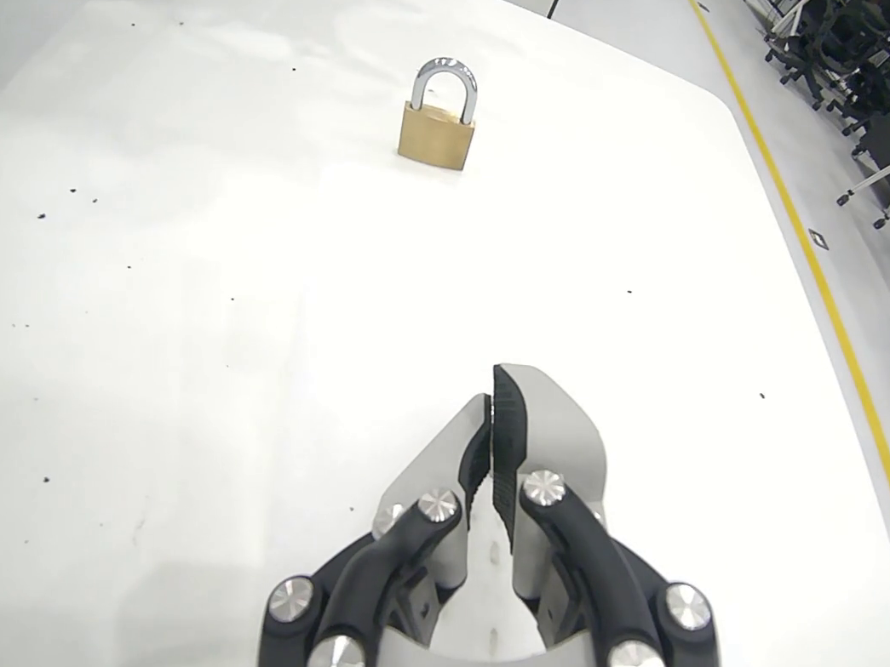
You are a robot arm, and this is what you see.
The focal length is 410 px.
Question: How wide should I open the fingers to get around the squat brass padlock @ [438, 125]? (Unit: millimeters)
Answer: around 44 millimeters

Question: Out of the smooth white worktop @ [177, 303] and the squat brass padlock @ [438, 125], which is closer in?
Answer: the smooth white worktop

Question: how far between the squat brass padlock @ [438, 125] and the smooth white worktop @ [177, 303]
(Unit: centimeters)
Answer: around 18.4 centimeters

